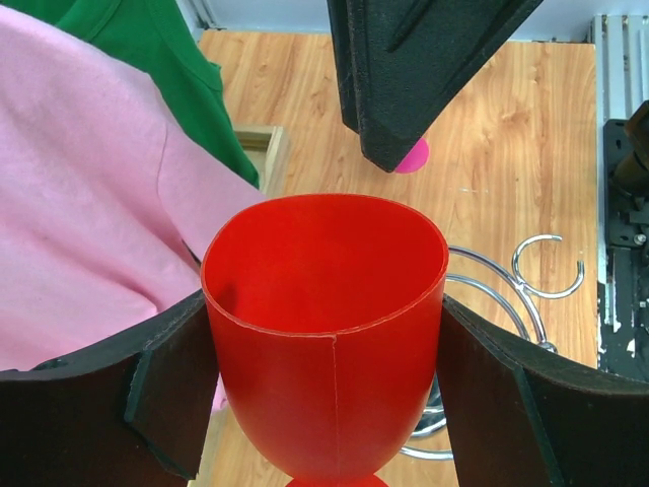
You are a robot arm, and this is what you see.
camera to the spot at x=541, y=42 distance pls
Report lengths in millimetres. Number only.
656

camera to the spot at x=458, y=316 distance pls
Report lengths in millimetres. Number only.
117

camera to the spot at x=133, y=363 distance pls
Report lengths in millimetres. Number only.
79

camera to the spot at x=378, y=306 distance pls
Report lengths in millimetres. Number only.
165

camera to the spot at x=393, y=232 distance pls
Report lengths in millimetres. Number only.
152

